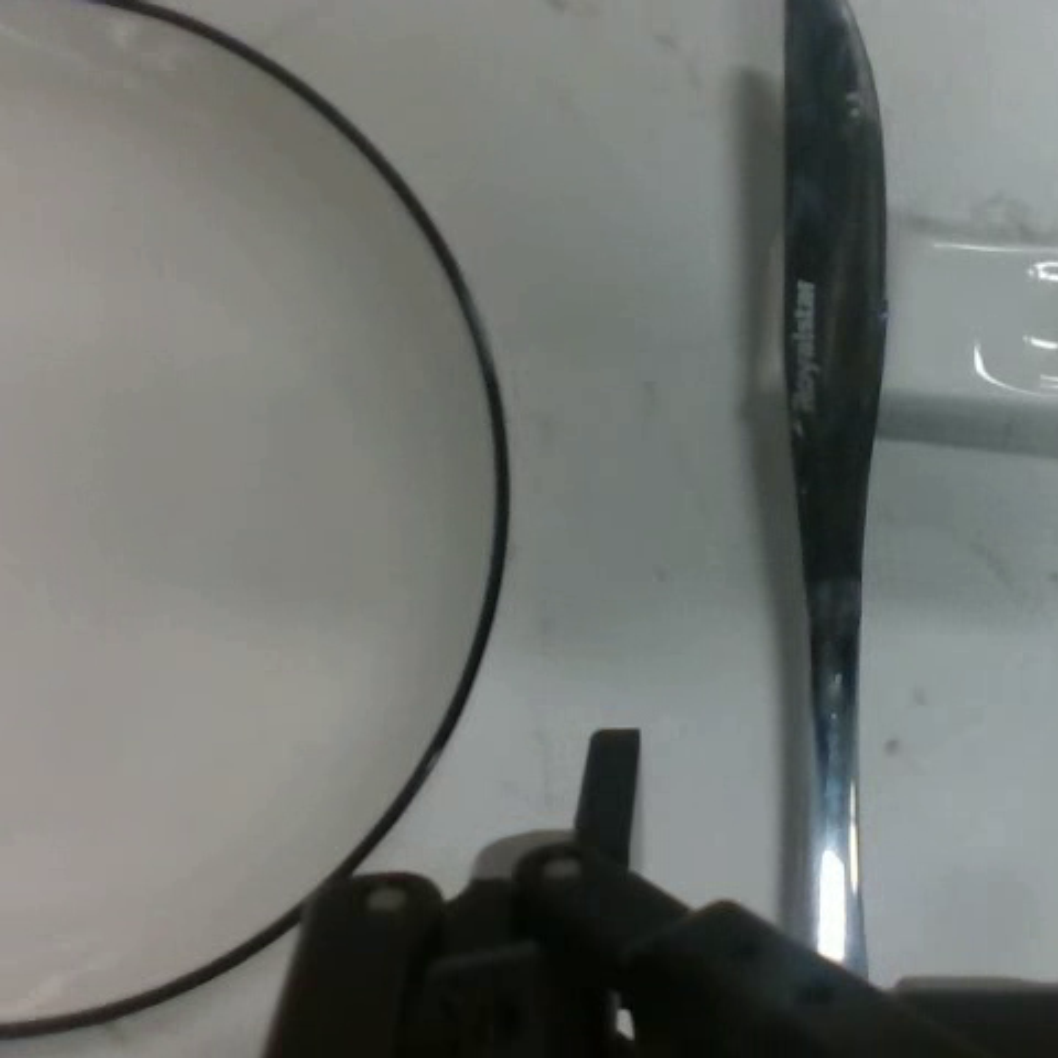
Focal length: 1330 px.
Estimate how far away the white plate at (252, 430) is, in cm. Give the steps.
Real span ≈ 17.4 cm
Opposite edges: (253, 56), (253, 948)
Apparent span = 948 − 56 = 892 px
Distance from the camera = focal length × real span / apparent span = 1330 × 17.4 / 892 = 25.9 cm
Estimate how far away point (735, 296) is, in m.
0.273
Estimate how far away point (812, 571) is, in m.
0.263
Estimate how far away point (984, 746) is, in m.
0.270
